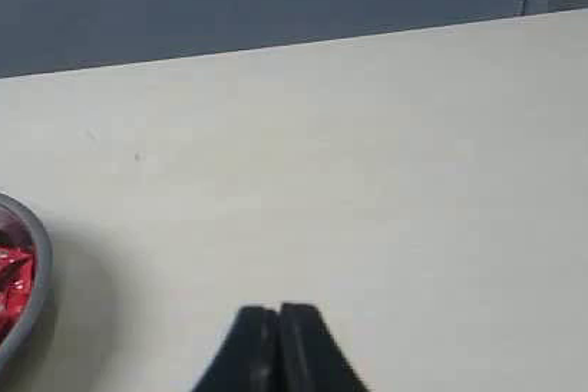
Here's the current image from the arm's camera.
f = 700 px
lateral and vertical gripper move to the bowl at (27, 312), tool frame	left 12 cm, down 11 cm
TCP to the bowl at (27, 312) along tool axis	20 cm
